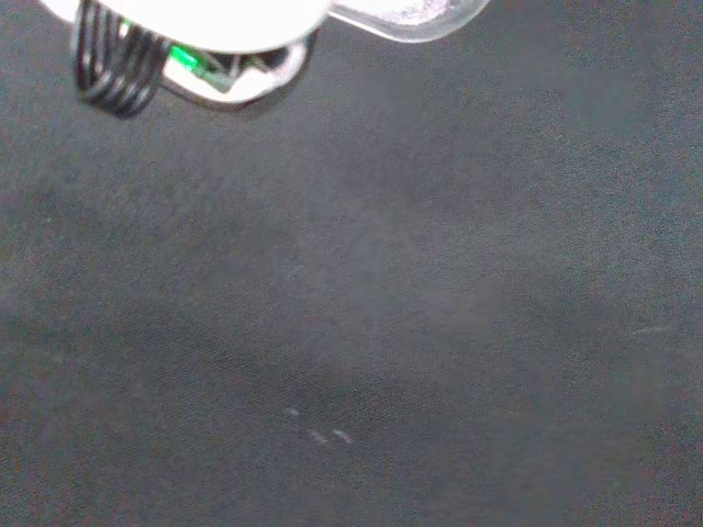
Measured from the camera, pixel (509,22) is 10.5in away.
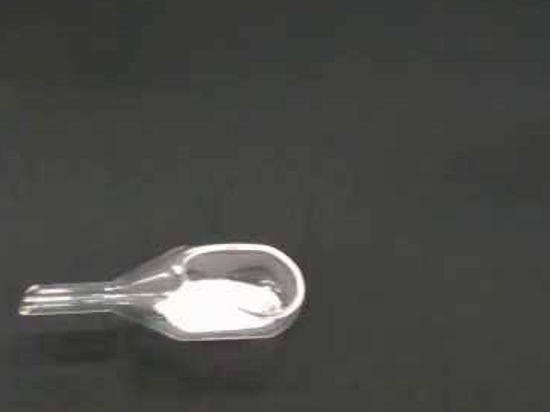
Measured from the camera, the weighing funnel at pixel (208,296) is 13.8in away.
